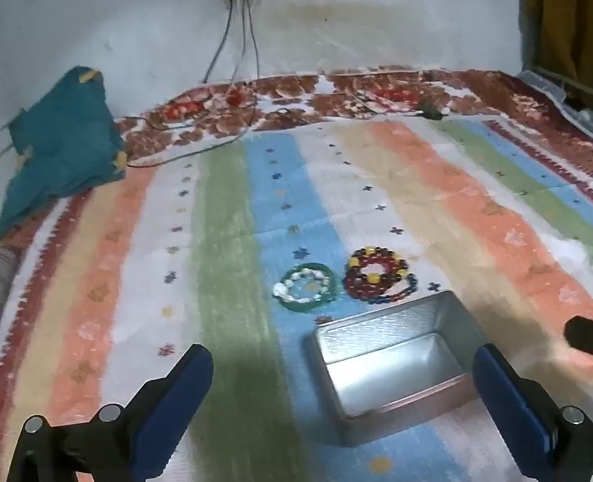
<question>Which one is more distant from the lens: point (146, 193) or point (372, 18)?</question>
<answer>point (372, 18)</answer>
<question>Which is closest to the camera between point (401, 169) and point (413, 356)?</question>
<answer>point (413, 356)</answer>
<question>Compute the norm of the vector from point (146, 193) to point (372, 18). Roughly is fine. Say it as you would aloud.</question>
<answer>ninety-three centimetres</answer>
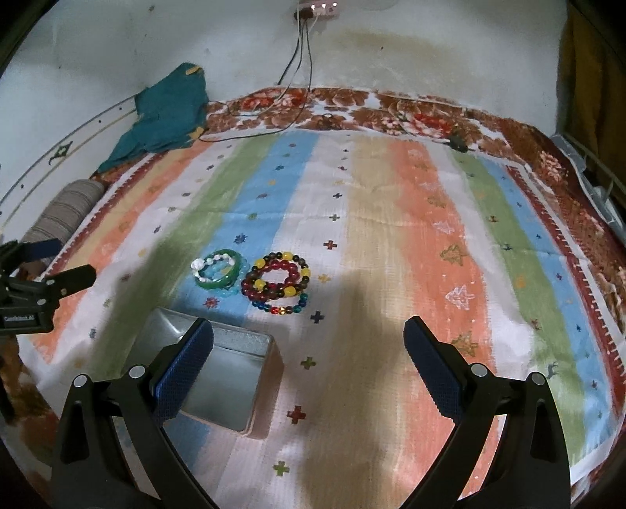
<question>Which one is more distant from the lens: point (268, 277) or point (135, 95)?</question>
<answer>point (135, 95)</answer>
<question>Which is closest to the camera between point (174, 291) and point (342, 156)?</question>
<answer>point (174, 291)</answer>
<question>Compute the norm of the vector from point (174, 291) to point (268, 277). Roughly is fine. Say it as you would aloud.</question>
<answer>fourteen centimetres</answer>
